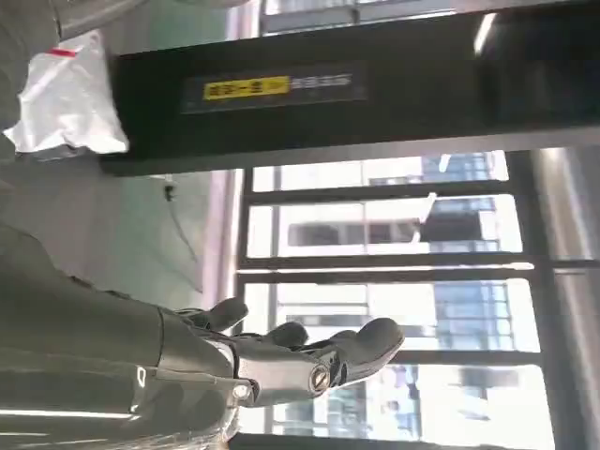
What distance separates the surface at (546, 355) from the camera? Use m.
2.43 m or so.

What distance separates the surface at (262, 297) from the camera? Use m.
3.10 m or so.

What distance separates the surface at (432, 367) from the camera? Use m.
2.65 m or so.

